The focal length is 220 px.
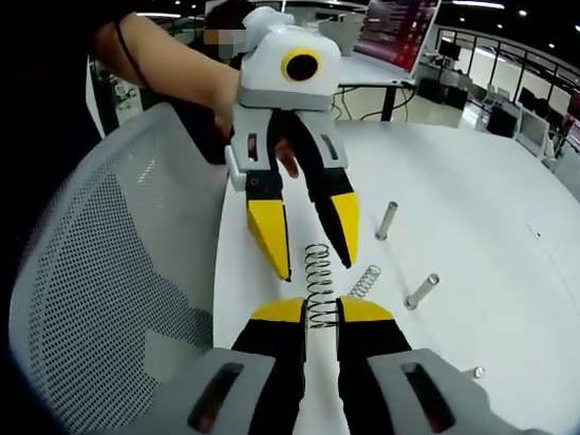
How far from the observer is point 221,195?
350 millimetres

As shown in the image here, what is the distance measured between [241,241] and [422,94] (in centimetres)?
516.6

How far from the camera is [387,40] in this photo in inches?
16.36

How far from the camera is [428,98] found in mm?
3675

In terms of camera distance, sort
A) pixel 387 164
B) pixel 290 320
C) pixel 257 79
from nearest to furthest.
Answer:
pixel 290 320, pixel 257 79, pixel 387 164

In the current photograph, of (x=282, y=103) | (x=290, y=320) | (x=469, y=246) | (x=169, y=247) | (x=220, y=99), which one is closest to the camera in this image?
(x=290, y=320)

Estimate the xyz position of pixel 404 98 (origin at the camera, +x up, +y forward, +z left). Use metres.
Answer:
(2.248, 3.420, -2.122)

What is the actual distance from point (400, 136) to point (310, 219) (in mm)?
381

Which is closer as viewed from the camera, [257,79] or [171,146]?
[257,79]

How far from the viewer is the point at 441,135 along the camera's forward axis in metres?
0.524

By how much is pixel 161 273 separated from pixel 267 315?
0.560 feet

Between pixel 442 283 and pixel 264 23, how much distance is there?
1.055ft

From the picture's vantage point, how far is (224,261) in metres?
0.259

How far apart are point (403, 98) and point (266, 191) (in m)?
4.459

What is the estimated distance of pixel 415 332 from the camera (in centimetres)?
18.5

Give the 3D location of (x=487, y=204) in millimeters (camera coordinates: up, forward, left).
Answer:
(19, 313, -384)

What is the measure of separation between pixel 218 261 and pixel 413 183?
1.134 ft

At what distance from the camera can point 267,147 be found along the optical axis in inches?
6.05

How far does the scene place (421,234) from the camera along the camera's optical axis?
0.905ft

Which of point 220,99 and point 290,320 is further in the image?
point 220,99

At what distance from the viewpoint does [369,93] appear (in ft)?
11.529

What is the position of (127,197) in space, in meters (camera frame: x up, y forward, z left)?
(0.017, 0.189, 0.171)

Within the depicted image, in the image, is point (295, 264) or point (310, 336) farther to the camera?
point (295, 264)
